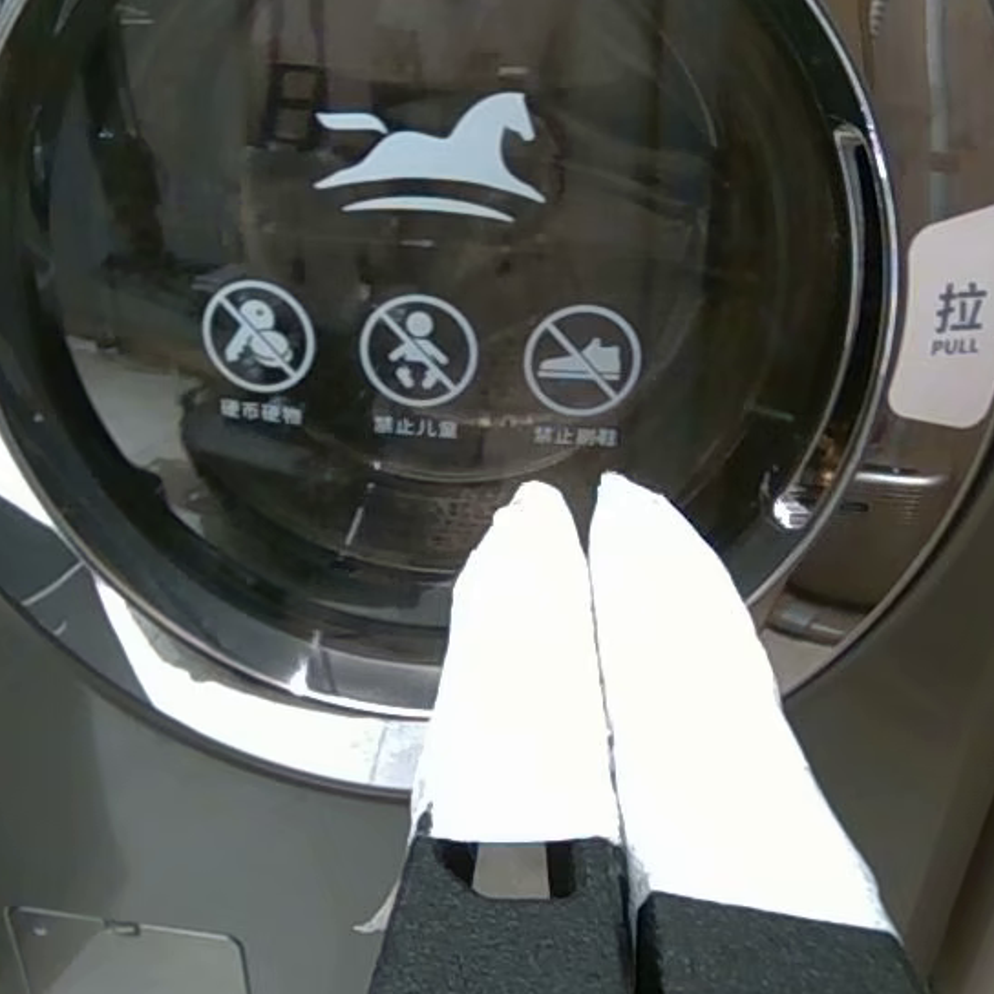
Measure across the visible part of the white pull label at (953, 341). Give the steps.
True size ≈ 9.3 cm
Endpoints: (942, 424), (972, 212)
Size in the image = √((972 - 942)² + (424 - 212)²) = 214 px
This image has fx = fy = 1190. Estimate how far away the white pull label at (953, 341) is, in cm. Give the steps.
Distance = focal length × true size / size in the image = 1190 × 9.3 / 214 = 51.7 cm
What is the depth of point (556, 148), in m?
0.501
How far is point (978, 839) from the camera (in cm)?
74.8
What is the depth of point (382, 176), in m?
0.511
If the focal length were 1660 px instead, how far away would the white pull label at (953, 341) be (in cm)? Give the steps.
Distance = focal length × true size / size in the image = 1660 × 9.3 / 214 = 72.1 cm
